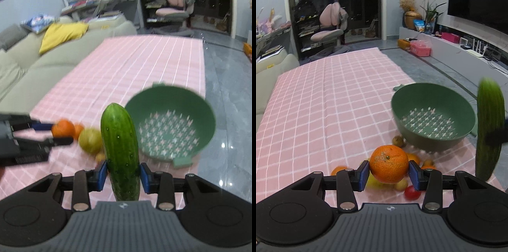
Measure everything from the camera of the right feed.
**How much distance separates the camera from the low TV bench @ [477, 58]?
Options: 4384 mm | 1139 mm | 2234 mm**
1139 mm

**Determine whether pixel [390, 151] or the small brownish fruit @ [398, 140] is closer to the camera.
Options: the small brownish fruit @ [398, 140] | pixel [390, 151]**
pixel [390, 151]

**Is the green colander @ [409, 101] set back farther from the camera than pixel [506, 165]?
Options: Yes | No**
No

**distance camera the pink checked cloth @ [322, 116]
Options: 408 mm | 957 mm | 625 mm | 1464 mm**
408 mm

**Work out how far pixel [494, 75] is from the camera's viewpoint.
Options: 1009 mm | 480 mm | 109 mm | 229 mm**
1009 mm

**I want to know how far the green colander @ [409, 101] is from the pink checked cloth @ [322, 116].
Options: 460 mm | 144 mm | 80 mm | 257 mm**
257 mm

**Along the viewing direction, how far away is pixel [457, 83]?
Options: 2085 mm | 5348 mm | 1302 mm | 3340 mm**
1302 mm

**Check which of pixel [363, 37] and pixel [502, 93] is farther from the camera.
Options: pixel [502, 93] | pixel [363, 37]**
pixel [363, 37]

